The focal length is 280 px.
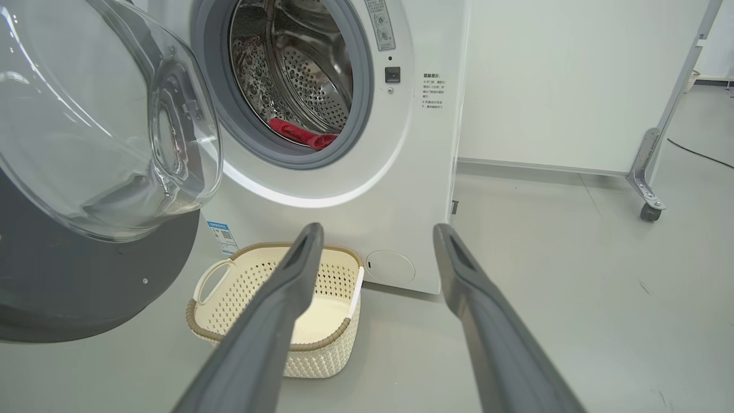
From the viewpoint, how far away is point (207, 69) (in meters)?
0.465

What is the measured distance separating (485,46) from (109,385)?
1.177 meters

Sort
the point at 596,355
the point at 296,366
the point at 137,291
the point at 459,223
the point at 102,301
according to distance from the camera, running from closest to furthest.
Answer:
1. the point at 102,301
2. the point at 137,291
3. the point at 296,366
4. the point at 596,355
5. the point at 459,223

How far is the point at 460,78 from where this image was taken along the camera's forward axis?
353 mm

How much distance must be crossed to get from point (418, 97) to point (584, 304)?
22.02 inches

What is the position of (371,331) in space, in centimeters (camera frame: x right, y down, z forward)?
(1.0, 24.9, 55.4)

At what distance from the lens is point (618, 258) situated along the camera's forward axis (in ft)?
2.214

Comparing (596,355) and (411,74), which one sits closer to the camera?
(411,74)

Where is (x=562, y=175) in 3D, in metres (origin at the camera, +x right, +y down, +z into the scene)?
(0.711, -0.110, 1.014)

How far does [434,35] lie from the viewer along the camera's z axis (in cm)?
33.2

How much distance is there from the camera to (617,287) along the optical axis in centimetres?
60.5

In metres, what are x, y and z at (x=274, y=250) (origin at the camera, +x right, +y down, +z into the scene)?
(-0.192, 0.095, 0.589)

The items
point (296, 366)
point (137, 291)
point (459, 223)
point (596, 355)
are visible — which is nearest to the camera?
point (137, 291)

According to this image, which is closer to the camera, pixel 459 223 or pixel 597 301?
pixel 597 301

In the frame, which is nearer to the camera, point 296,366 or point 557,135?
point 296,366

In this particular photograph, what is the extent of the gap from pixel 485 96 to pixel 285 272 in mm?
968

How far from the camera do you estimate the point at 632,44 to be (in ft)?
2.271

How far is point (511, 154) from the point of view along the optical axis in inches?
37.84

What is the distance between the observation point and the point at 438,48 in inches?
13.33

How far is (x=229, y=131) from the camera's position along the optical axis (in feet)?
1.705

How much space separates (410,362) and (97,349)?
63.9 centimetres

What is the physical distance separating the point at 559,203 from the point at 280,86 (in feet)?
2.993

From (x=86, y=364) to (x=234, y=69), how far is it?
2.139 feet
